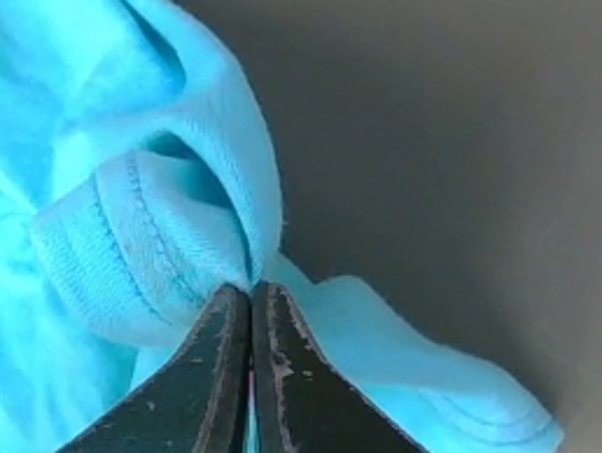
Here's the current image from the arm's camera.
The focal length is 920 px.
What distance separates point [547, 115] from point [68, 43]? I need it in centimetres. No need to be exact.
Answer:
14
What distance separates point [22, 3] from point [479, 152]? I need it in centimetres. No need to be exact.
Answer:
14
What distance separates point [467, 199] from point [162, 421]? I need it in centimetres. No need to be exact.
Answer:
19
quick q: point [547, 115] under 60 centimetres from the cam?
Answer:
yes
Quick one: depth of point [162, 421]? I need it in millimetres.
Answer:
90
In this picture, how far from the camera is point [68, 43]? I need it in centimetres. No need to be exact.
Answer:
27
